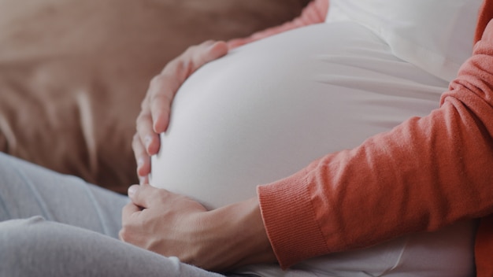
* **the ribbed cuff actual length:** 8 cm
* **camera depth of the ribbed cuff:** 94 cm
